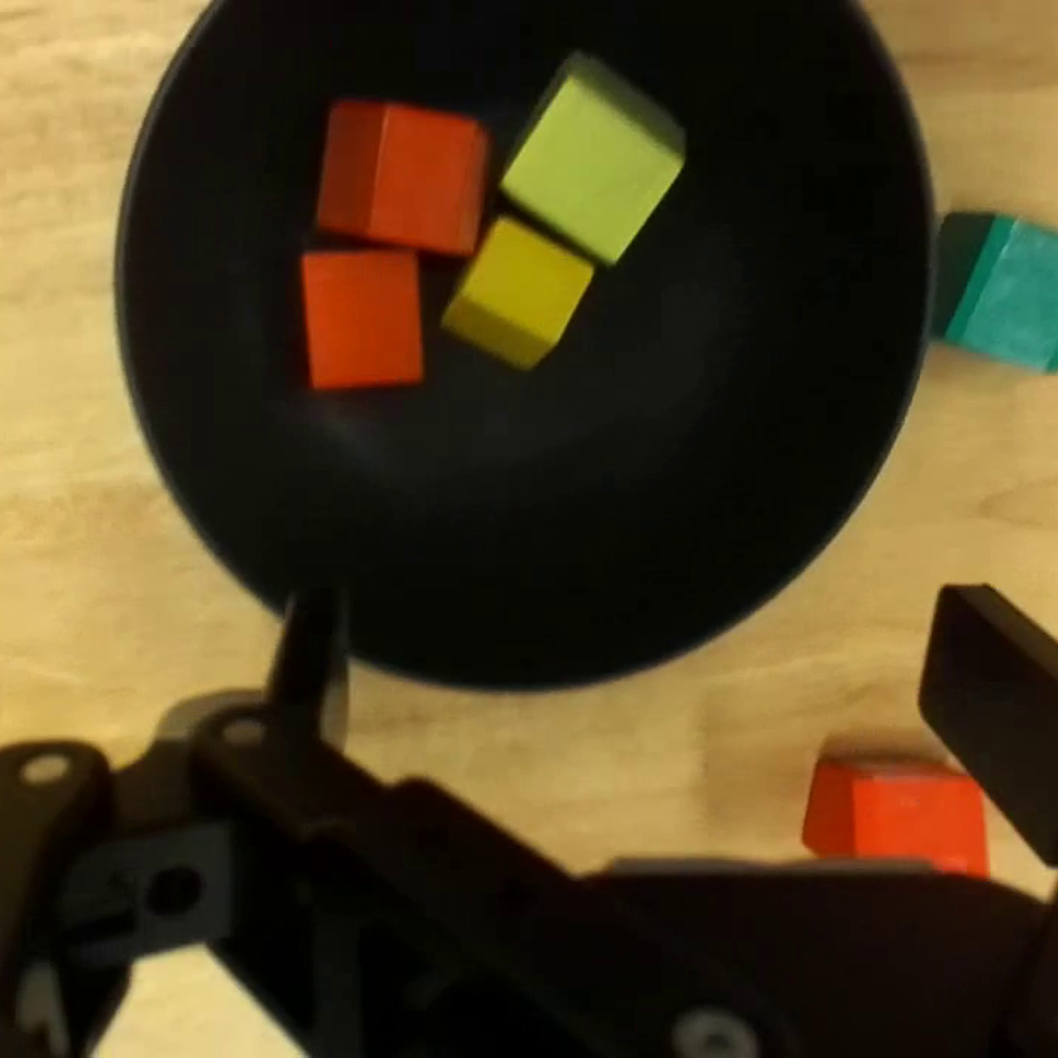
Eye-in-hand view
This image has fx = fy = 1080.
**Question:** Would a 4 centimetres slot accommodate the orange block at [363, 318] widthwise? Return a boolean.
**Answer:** True

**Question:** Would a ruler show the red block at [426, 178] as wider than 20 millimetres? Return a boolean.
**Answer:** True

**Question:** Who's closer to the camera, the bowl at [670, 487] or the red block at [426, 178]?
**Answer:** The red block.

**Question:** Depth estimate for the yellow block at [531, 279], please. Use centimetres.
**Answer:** 26.0 centimetres.

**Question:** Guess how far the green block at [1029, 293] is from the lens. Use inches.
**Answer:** 10.7 inches.

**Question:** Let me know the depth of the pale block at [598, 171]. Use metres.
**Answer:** 0.243 metres.

